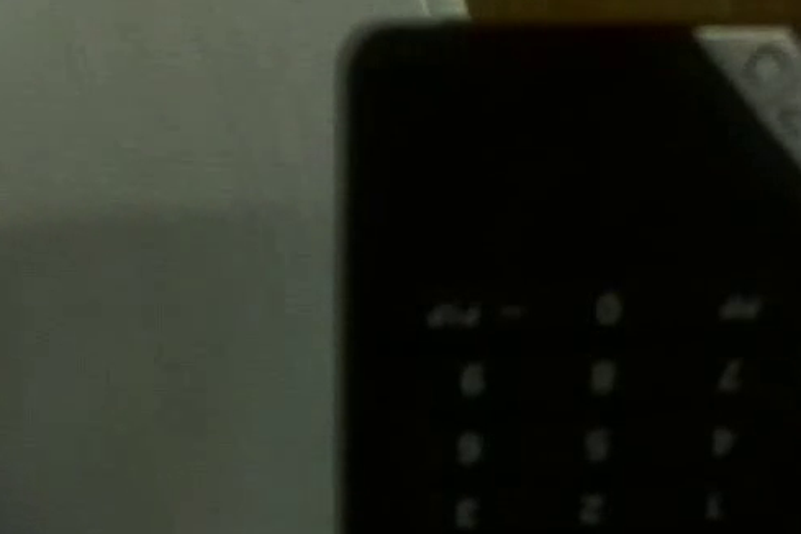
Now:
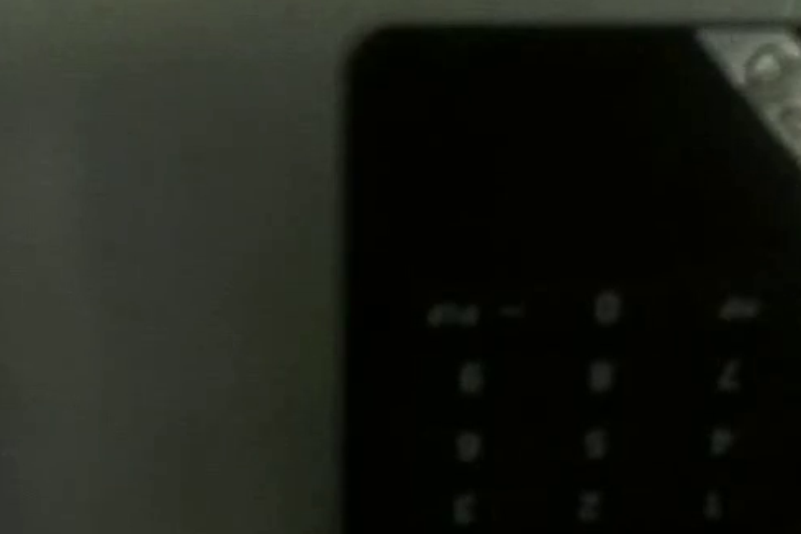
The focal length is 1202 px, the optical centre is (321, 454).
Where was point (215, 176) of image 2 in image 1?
[71, 248]
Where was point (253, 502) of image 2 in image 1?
[168, 462]
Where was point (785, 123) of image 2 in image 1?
moved
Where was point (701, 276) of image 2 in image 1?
moved
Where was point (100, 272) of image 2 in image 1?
[18, 334]
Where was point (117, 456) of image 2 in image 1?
[68, 455]
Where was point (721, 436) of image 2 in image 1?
moved
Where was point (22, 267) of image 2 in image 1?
out of view
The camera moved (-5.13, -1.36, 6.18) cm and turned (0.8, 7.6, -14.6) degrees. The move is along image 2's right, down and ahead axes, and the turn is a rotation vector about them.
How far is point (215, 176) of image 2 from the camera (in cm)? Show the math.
Same point in image 1: (71, 248)
Lens distortion: small
With the camera's turn undone = (71, 248) rotated by (-0.8, -7.6, 14.6) degrees = (-37, 180)
Parallax in x = -37 - 215 = -252 px
Pixels from centre = -37 - 321 = -358 px
Depth = (focal length * move right - pixels from centre * move ahead) / parallax = (1202 * (-5.13) - (-358) * 6.18) / (-252) = (-6166.26 - (-2212.44)) / (-252) = -3953.82 / (-252) = 15.7 cm
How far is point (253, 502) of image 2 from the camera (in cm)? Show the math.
Same point in image 1: (168, 462)
Lens distortion: small
With the camera's turn undone = (168, 462) rotated by (-0.8, -7.6, 14.6) degrees = (5, 419)
Parallax in x = 5 - 253 = -248 px
Pixels from centre = 5 - 321 = -316 px
Depth = (focal length * move right - pixels from centre * move ahead) / parallax = (1202 * (-5.13) - (-316) * 6.18) / (-248) = (-6166.26 - (-1952.88)) / (-248) = -4213.38 / (-248) = 17.0 cm
